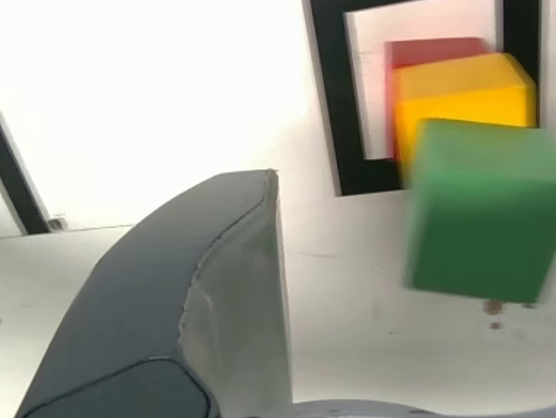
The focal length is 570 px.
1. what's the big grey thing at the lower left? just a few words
a gripper finger
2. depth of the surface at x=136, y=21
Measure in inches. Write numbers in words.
Ten inches.
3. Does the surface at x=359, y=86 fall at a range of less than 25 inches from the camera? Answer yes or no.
Yes.
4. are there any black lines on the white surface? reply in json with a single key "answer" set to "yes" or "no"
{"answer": "yes"}
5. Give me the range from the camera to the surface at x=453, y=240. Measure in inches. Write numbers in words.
Six inches.
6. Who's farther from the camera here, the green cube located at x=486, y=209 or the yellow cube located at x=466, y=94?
The yellow cube.
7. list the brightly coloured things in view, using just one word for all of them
cubes
